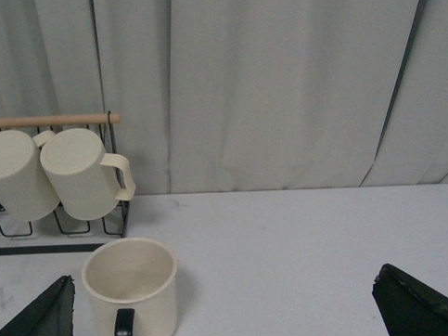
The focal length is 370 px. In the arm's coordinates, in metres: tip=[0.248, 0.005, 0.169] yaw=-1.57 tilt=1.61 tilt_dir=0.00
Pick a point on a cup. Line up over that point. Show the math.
Cup: at (128, 276)
Spot straight below the gripper: below the image
Error right in the image ~ -0.076 m
Error up in the image ~ 0.260 m
Image right, in the arm's axes = (cos(yaw), sin(yaw)) = (cos(-1.57), sin(-1.57)) = (0.001, -1.000)
Image up, in the arm's axes = (-sin(yaw), cos(yaw)) = (1.000, 0.001)
Move = error right * image right + error up * image up = -0.076 * (0.001, -1.000) + 0.260 * (1.000, 0.001) = (0.260, 0.076) m
New position = tip + move = (0.248, 0.005) + (0.260, 0.076) = (0.508, 0.081) m
Length of the move = sqrt(0.260**2 + 0.076**2) = 0.271 m
Lined up before the move (within 0.02 m)? 0.271 >= 0.02, so no
